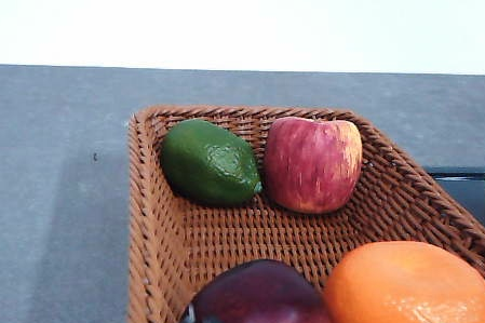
Tip to tip, the green lime-like fruit at (207, 162) measures about 0.080 m.
The camera is separated from the orange at (412, 308) by 0.212 m.
Width-wise, the red apple at (313, 157) comes in at 0.067 m.
The estimated width of the green lime-like fruit at (207, 162) is 0.057 m.
